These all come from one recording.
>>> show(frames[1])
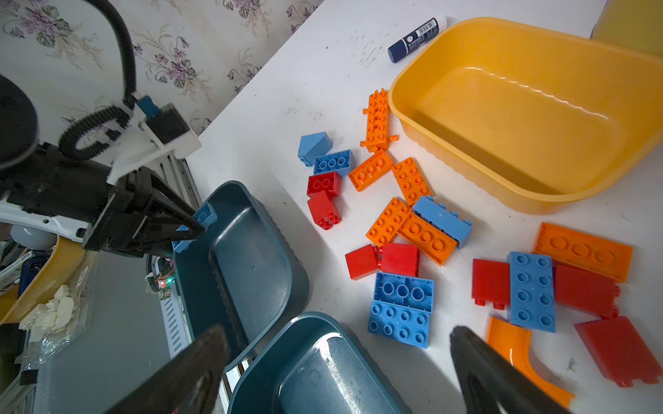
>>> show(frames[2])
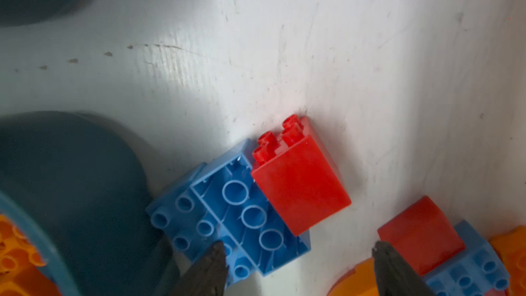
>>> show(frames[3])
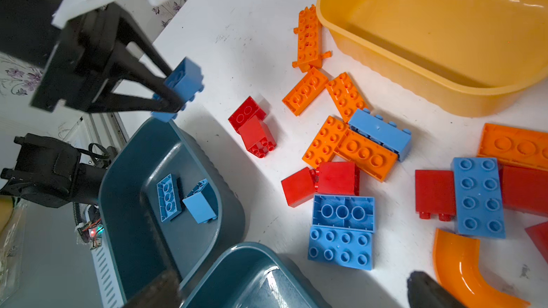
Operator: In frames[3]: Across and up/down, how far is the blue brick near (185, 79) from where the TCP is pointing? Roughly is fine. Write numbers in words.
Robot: One hundred four millimetres left and thirty-seven millimetres up
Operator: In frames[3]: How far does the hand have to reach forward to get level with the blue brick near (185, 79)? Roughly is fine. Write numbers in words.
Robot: One hundred eighty-three millimetres
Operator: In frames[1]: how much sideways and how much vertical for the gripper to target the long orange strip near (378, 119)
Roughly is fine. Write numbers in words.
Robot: Seventy-three millimetres right and thirty-four millimetres up
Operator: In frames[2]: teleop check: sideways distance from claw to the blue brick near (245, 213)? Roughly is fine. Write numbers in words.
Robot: Twenty-five millimetres left
